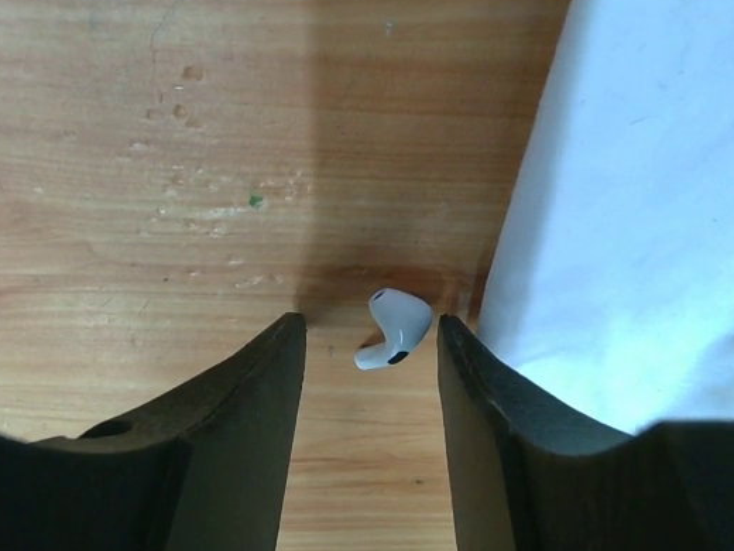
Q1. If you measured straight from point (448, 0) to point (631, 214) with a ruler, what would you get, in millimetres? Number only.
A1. 59

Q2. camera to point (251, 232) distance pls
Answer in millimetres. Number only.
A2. 135

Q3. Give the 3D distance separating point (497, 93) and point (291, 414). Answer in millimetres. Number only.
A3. 84

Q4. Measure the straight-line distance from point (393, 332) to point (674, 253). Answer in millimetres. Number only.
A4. 71

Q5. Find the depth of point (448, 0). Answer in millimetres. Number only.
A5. 97

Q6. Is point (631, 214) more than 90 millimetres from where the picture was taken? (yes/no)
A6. Yes

